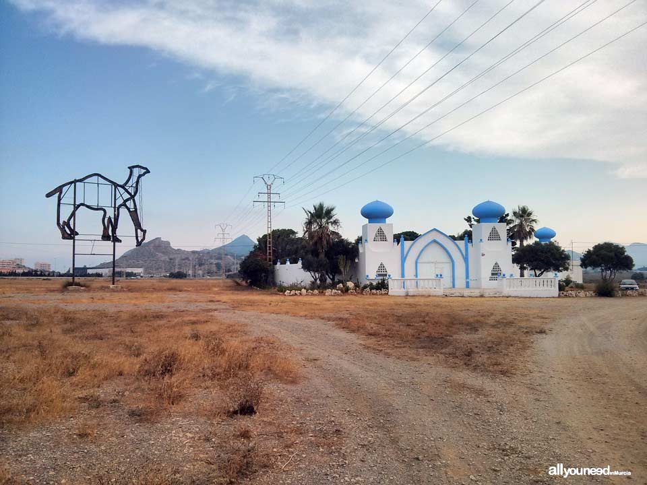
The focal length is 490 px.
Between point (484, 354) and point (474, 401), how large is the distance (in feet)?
13.3

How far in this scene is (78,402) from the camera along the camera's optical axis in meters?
7.45

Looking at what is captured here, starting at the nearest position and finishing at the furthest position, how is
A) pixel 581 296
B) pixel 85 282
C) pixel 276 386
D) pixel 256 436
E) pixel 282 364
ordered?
pixel 256 436
pixel 276 386
pixel 282 364
pixel 581 296
pixel 85 282

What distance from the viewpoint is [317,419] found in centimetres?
668

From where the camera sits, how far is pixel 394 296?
35.0 metres

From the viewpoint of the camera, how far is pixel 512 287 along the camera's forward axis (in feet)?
117

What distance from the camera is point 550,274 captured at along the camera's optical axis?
4731 cm

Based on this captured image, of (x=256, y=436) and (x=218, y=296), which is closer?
(x=256, y=436)

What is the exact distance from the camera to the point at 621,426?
20.3ft

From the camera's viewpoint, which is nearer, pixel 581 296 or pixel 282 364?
pixel 282 364

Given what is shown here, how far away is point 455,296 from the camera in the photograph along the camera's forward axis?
35719 mm

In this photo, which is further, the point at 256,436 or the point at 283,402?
the point at 283,402

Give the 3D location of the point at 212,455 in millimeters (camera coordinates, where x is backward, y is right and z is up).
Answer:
(-5352, -1203, -2307)

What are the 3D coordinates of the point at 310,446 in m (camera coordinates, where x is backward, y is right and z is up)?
(-5.67, -0.15, -2.34)

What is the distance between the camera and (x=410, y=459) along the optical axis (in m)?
5.27

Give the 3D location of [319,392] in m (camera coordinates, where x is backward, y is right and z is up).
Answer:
(-8.12, -0.06, -2.47)

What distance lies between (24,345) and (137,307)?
1319 centimetres

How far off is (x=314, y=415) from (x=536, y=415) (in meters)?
3.03

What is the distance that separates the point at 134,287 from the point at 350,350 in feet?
138

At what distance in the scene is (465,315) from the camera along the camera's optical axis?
19.8m

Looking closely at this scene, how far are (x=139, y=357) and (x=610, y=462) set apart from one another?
9.19m

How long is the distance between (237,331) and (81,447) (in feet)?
31.9

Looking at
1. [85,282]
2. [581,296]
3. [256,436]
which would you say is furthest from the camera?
[85,282]
